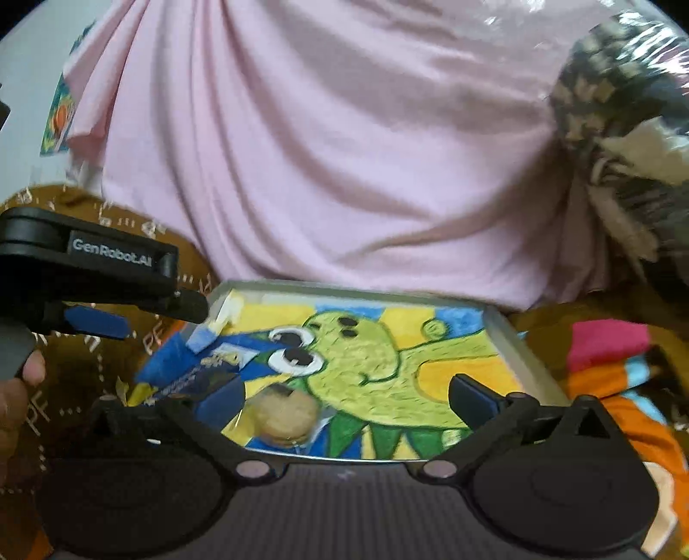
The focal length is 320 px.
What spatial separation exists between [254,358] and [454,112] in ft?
1.400

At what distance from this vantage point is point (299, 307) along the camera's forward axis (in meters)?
0.402

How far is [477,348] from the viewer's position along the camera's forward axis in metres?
0.355

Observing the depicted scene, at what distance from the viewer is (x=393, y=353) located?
13.31 inches

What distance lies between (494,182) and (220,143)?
0.393 meters

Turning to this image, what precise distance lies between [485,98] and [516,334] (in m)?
0.347

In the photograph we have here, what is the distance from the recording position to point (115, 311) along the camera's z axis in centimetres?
24.8

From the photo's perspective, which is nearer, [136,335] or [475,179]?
[136,335]

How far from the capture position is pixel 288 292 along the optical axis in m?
0.407

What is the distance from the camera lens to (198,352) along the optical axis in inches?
11.17

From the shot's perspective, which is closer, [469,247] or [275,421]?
[275,421]

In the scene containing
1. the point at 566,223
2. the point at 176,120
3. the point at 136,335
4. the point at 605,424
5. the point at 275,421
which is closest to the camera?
the point at 605,424

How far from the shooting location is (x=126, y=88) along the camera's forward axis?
1.142 ft

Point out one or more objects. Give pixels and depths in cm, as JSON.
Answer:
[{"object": "tray", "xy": [512, 340], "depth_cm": 33.2}]

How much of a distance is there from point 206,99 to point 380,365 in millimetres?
445

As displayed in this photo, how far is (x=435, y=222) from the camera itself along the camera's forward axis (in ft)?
1.307

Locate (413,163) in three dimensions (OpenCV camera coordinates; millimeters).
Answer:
(92, -187, 403)

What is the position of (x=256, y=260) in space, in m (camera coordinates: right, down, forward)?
(-0.119, -0.052, 0.410)
